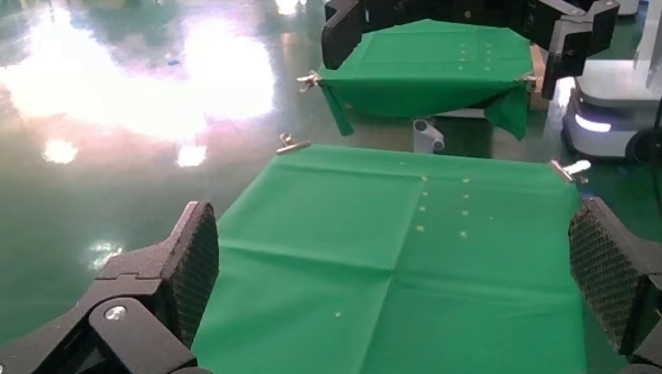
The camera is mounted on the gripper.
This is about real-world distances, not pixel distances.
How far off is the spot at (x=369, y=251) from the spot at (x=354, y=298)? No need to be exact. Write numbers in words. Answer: eleven centimetres
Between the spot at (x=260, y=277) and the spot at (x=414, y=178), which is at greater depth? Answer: the spot at (x=414, y=178)
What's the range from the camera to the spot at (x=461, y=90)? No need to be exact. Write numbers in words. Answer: one hundred fifty-eight centimetres
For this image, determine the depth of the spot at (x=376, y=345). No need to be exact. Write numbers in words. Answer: seventy-three centimetres
